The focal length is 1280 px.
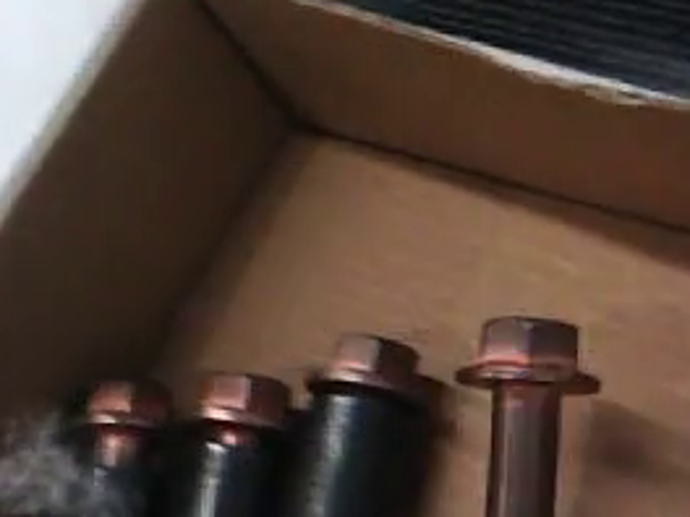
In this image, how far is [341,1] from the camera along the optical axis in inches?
10.05

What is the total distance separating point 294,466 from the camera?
8.12 inches

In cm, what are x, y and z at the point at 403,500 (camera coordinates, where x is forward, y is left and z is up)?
(20.3, -0.9, -3.8)

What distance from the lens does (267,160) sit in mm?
242

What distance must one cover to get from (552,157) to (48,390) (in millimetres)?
91

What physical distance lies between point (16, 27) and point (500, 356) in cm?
14.7

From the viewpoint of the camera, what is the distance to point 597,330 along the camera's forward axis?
0.202 meters

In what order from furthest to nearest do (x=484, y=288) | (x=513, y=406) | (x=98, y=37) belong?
1. (x=98, y=37)
2. (x=484, y=288)
3. (x=513, y=406)

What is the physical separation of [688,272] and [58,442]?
108 millimetres

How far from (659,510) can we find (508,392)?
0.092 ft

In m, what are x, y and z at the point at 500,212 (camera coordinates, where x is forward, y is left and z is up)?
(0.219, -0.027, 0.008)

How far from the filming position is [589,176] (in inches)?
7.94

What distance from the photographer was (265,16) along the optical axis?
0.669 ft

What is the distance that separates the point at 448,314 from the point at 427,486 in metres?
0.030

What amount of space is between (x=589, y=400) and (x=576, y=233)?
3.0cm

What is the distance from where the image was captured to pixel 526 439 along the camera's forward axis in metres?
0.183

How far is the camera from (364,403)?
0.203 meters

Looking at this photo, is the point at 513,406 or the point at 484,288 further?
the point at 484,288

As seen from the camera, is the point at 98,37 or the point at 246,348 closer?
the point at 246,348

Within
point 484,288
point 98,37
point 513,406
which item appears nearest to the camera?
point 513,406

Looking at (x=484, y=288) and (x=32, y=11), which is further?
(x=32, y=11)

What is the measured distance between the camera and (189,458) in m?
0.213

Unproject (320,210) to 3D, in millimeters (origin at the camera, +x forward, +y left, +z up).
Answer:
(232, 4, 9)
